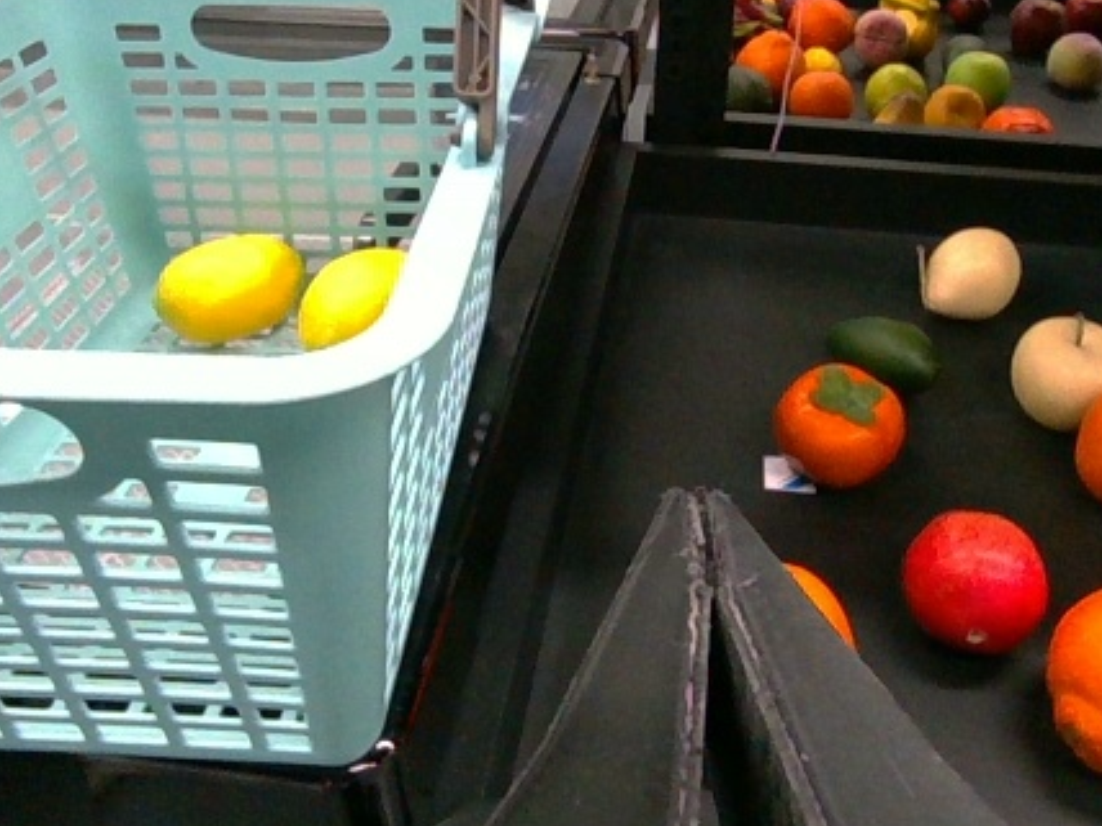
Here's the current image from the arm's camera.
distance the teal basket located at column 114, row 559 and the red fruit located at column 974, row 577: Straight line: 44.3 centimetres.
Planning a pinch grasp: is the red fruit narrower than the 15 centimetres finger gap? yes
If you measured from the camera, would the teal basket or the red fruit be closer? The teal basket is closer to the camera.
